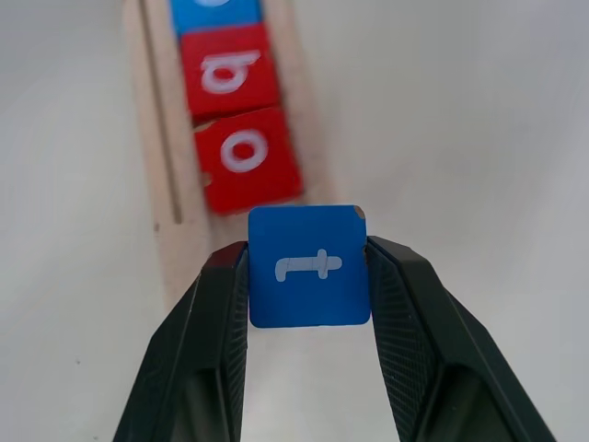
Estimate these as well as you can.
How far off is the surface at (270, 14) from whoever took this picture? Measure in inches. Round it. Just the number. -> 6
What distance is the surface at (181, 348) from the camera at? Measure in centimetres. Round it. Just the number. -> 6
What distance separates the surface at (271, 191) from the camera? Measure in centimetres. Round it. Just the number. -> 13
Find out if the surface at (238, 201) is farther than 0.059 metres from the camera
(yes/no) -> Yes.
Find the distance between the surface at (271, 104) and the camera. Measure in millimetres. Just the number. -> 138
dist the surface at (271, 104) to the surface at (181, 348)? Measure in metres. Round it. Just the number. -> 0.10
